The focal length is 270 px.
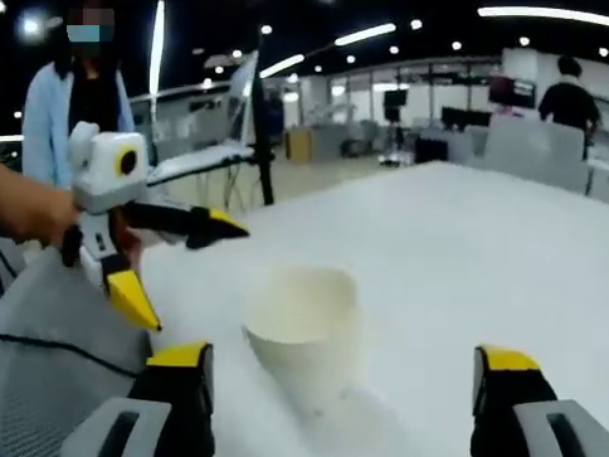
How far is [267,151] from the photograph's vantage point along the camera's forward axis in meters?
0.78

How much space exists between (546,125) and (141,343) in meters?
1.34

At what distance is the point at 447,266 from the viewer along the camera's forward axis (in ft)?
1.16

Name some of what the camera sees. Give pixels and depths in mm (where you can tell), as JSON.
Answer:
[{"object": "person", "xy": [78, 88]}, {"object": "table", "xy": [529, 252], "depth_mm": 343}, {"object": "cups", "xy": [302, 330]}]

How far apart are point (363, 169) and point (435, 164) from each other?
3783 mm

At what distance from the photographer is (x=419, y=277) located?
0.34m

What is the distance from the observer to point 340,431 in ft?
0.54

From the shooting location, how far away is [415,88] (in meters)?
4.89

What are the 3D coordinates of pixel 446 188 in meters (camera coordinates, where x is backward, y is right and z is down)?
(-0.718, 0.422, -0.124)

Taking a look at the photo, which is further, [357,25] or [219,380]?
[357,25]

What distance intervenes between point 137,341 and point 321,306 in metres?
0.27

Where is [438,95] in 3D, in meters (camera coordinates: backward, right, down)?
(-4.732, 2.800, -2.929)

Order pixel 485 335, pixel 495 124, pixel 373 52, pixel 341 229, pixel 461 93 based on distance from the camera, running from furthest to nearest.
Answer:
pixel 373 52 > pixel 461 93 > pixel 495 124 > pixel 341 229 > pixel 485 335

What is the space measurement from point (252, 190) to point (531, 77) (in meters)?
5.29

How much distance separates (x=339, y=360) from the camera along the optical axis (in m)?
0.14

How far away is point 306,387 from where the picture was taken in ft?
0.50

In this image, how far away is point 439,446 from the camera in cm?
13.0

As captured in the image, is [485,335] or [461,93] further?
[461,93]
